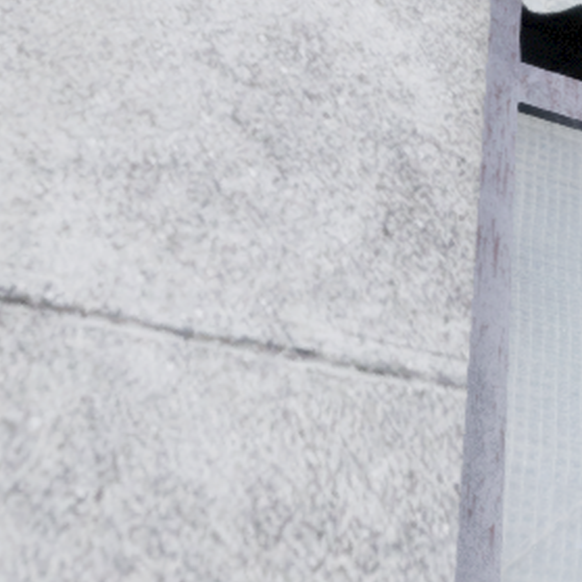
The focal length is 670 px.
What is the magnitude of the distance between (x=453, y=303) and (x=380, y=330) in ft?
0.44

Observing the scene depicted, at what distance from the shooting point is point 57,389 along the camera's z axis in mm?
925

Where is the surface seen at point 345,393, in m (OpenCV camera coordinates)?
(0.08, 0.14, 1.00)

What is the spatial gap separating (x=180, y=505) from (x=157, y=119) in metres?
0.54

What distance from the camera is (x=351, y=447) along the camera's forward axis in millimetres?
981

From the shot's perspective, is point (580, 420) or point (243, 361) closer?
point (243, 361)

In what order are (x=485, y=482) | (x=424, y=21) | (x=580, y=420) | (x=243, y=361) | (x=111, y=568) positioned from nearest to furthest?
(x=111, y=568)
(x=243, y=361)
(x=485, y=482)
(x=424, y=21)
(x=580, y=420)

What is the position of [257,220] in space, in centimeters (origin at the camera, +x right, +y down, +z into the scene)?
(-5, -11, 103)

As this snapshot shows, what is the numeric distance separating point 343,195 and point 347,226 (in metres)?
0.05

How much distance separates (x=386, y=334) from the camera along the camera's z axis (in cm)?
103

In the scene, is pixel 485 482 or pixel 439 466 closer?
pixel 439 466

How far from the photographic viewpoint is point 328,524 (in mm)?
953

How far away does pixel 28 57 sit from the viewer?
1015mm

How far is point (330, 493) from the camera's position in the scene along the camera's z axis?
0.96 metres

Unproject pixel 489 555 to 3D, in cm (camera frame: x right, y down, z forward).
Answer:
(30, 38, 105)

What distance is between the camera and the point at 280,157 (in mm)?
1061

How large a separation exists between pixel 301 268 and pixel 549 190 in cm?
666

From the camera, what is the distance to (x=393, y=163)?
43.3 inches

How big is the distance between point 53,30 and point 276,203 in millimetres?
440

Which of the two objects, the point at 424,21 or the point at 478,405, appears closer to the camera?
the point at 478,405

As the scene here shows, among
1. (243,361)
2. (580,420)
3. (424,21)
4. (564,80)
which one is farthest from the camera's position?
(580,420)

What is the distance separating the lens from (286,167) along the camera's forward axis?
106cm

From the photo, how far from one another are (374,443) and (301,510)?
13cm
